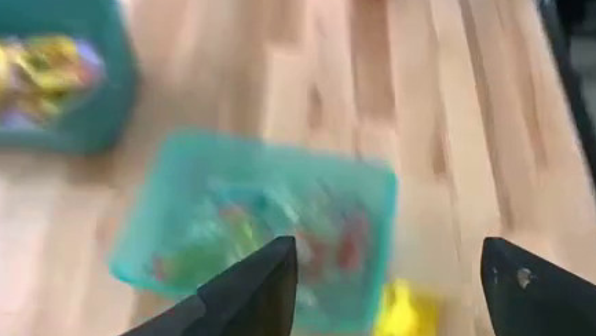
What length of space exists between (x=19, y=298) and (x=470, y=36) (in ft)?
1.664

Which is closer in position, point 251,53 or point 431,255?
point 431,255

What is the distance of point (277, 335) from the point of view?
8.8cm

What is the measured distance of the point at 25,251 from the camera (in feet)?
1.307

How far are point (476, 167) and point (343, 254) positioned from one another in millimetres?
161

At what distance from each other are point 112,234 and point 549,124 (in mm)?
431

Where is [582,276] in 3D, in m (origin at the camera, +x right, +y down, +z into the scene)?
(0.244, 0.093, 0.351)

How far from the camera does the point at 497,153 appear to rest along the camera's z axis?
41.9 cm

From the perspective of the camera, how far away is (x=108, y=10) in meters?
0.445

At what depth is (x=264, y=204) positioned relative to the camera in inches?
15.79

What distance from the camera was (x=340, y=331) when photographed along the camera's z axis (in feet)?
1.088

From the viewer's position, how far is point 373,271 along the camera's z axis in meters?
0.358

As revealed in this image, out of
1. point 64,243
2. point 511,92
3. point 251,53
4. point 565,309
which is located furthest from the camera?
point 251,53

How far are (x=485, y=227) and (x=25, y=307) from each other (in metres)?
0.384

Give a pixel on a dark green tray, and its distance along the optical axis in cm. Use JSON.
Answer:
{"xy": [62, 131], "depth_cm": 38.8}

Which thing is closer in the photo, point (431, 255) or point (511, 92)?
point (431, 255)

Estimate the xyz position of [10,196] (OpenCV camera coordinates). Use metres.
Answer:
(-0.253, 0.026, 0.427)

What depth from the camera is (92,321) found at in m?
0.363
